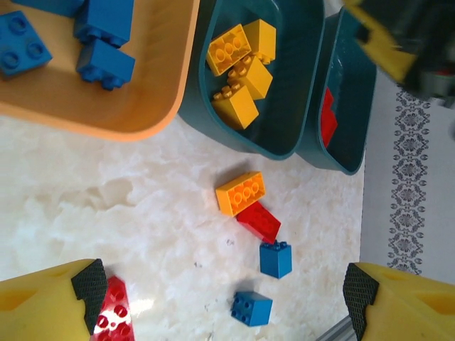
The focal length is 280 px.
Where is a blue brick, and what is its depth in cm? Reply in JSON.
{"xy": [103, 19], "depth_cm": 19.9}
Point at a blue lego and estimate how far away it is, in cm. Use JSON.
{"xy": [252, 307], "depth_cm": 33.6}
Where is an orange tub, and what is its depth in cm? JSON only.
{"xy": [50, 95], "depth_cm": 20.5}
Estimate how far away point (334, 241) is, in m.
0.552
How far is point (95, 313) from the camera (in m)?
0.088
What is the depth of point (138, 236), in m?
0.263
